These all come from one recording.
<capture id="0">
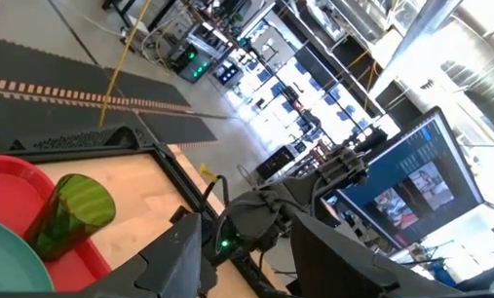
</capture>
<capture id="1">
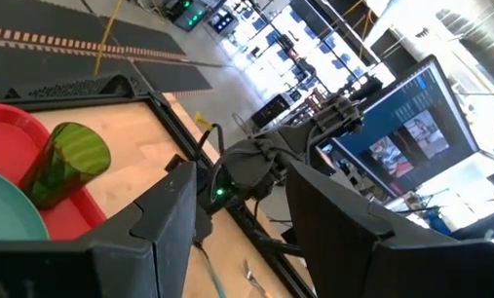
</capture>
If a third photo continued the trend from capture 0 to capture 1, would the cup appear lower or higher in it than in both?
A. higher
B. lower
A
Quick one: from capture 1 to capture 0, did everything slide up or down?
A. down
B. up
A
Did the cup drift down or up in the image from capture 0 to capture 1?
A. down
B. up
B
